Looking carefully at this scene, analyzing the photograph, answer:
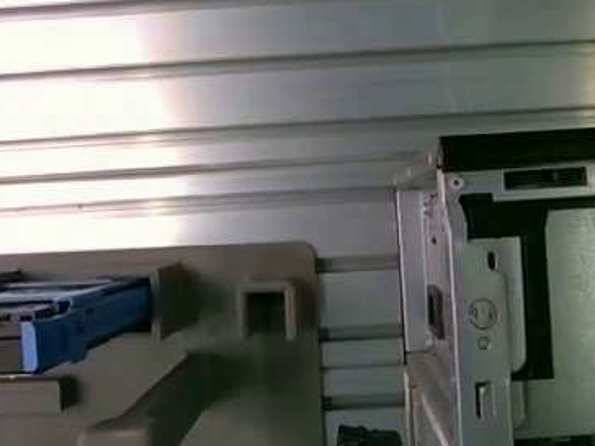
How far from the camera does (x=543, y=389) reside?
8.33 inches

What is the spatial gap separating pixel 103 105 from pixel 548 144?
0.269 metres

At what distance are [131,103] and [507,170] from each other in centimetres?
24.9

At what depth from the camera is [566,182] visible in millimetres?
202

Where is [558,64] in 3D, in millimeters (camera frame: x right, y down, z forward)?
(152, -93, 366)

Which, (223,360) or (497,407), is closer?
(497,407)

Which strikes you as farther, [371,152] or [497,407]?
[371,152]

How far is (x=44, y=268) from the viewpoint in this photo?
38.0 centimetres

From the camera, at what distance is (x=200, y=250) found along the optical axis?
0.375 metres

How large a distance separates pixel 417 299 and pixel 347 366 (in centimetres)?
5.7

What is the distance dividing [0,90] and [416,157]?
0.813ft

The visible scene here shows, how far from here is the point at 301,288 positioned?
37.0cm

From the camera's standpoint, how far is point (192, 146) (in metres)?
0.380

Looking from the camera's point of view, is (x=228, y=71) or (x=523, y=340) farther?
(x=228, y=71)

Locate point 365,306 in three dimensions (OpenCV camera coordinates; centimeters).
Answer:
(3.9, 4.8, 37.3)

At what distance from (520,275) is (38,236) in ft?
0.947

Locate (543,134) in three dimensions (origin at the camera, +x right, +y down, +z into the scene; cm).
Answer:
(7.8, -2.8, 20.0)

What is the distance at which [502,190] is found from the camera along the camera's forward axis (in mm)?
203

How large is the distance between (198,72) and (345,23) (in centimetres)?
9.1

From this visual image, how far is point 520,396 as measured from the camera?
21.1cm

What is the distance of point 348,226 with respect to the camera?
14.70 inches
